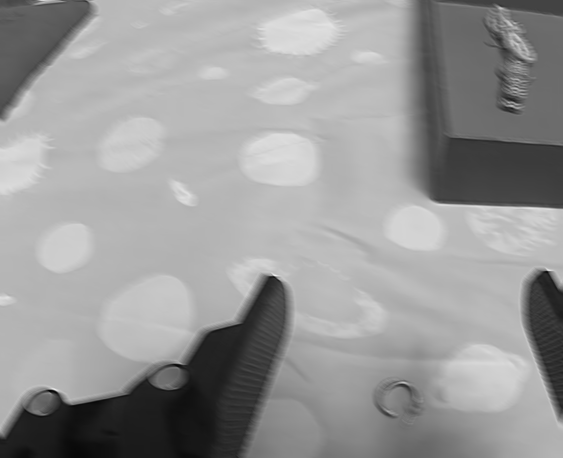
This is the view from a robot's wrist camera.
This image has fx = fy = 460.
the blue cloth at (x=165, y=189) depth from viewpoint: 0.264 meters
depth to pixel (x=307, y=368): 0.196 meters
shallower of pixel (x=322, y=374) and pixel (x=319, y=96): pixel (x=322, y=374)
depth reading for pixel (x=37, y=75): 0.355 meters
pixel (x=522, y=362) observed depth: 0.182 meters
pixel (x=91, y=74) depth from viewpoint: 0.343 meters
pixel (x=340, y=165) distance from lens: 0.262 meters
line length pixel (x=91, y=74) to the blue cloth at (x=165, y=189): 0.153 meters
